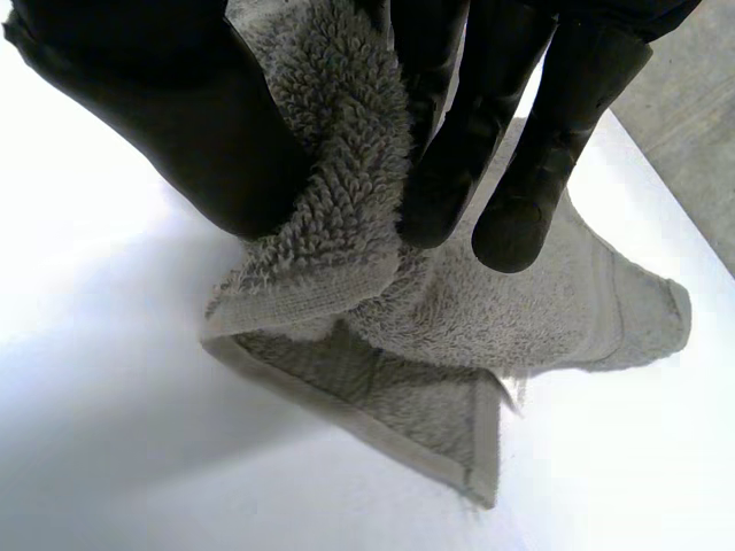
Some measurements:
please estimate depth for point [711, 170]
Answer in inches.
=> 22.3 in.
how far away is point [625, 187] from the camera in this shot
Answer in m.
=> 0.514 m.
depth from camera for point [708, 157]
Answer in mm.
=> 568 mm.
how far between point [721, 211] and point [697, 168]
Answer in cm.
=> 6.3 cm.
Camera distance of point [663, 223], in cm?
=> 51.7 cm.
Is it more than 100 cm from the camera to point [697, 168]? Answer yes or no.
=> No.
